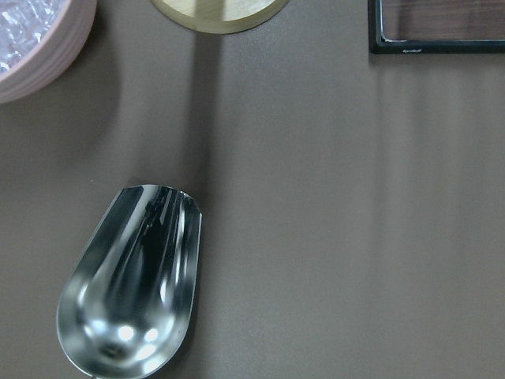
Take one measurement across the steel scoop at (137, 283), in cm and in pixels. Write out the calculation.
Actual span ≈ 9.3 cm
Endpoints: (75, 270), (193, 296)
Apparent span = √((193 − 75)² + (296 − 270)²) = 121 px
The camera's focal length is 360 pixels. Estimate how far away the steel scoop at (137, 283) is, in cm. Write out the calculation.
Distance = focal length × actual span / apparent span = 360 × 9.3 / 121 = 27.7 cm
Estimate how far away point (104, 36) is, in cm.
31.7
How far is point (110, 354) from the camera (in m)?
0.276
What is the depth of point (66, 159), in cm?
31.4
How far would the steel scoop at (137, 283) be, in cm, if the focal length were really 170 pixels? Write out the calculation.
Distance = focal length × actual span / apparent span = 170 × 9.3 / 121 = 13.1 cm
